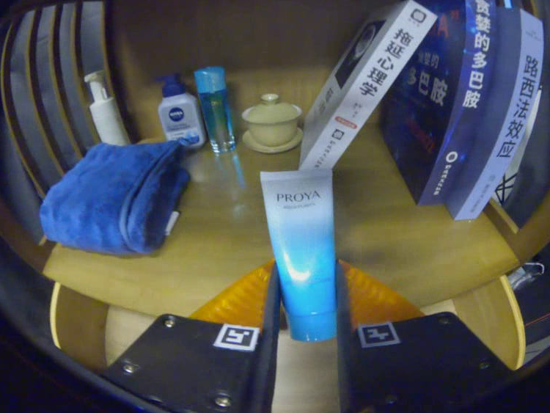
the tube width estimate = 33 mm
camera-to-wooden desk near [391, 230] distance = 212 mm
